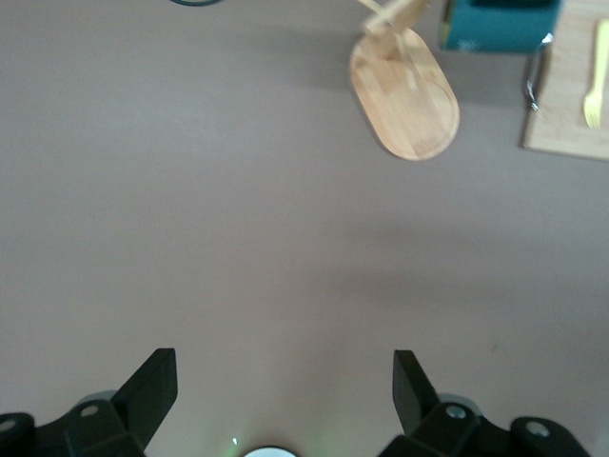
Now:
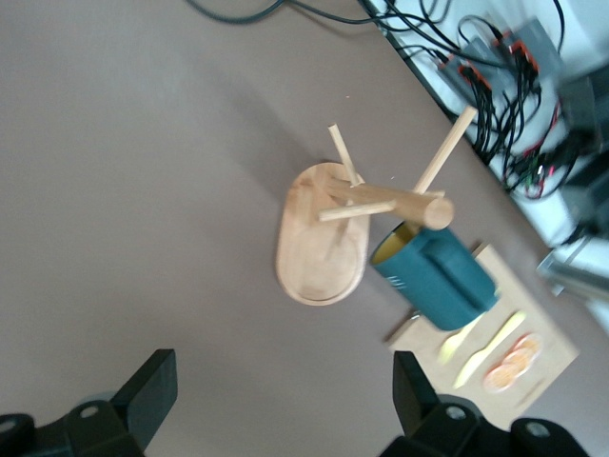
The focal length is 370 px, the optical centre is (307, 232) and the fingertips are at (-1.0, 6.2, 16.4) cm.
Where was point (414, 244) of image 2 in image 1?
[458, 4]
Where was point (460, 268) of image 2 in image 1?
out of view
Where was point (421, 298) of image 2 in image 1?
[500, 40]
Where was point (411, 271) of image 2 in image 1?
[473, 23]
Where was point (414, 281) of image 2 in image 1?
[480, 29]
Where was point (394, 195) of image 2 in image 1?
out of view
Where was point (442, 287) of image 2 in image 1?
[509, 13]
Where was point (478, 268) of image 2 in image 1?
out of view
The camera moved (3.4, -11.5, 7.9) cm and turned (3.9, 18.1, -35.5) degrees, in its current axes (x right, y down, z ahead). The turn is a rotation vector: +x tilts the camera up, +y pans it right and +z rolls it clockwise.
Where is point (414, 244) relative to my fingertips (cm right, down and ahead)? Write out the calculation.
Match in image 1: (458, 4)
Lens distortion: small
With the camera's turn undone = (458, 4) rotated by (-3.9, -18.1, 35.5) degrees = (418, 137)
Disparity in y = 137 - 244 = -107 px
Pixels from centre = 137 - 232 = -95 px
Depth = (focal length * move down - pixels from centre * move ahead) / disparity = (370 * (-11.5) - (-95) * 7.9) / (-107) = (-4255 - (-750.5)) / (-107) = -3504.5 / (-107) = 32.8 cm
Right of the camera = (x - centre x) * depth / focal length = (414 - 307) * 32.8 / 370 = 9.5 cm
Down from the camera = (y - centre y) * depth / focal length = (244 - 232) * 32.8 / 370 = 1.1 cm
Offset = (right, down, depth) - fingertips = (9.5, 1.1, 32.8) - (-1.0, 6.2, 16.4) = (10.5, -5.1, 16.4) cm
Would the fingertips close on that exact spot? no
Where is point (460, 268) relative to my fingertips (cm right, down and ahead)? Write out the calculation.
Match in image 1: out of view, so can't triangulate
Depth: about 31.0 cm
Right of the camera = (x - centre x) * depth / focal length = (460 - 307) * 31.0 / 370 = 12.8 cm
Down from the camera = (y - centre y) * depth / focal length = (268 - 232) * 31.0 / 370 = 3.0 cm
Offset = (right, down, depth) - fingertips = (12.8, 3.0, 31.0) - (-1.0, 6.2, 16.4) = (13.8, -3.2, 14.6) cm
Would the fingertips close on that exact spot? no
